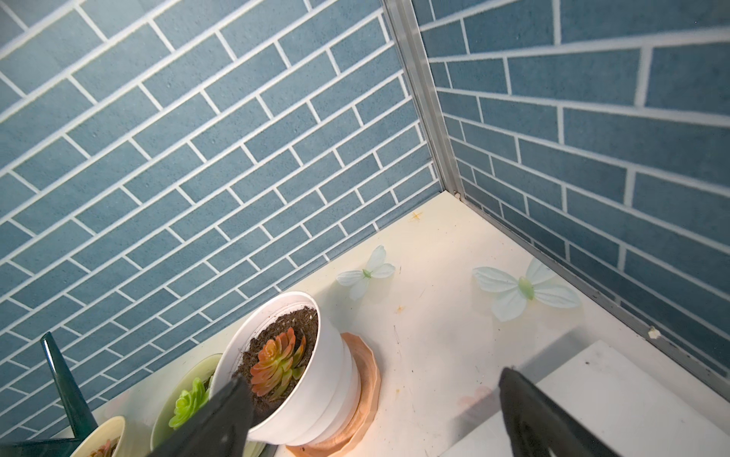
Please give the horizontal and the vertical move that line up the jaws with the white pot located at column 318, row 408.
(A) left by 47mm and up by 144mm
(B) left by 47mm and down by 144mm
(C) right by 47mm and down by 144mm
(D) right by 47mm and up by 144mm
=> B
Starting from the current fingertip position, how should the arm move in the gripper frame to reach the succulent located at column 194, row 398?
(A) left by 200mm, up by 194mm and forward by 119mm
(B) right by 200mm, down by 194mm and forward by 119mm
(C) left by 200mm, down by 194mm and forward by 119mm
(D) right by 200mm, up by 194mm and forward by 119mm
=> C
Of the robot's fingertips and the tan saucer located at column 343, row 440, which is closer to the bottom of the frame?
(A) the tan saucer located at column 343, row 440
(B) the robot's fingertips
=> A
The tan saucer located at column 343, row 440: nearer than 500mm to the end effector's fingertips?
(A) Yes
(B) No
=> A
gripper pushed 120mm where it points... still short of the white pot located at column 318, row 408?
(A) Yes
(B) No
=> B
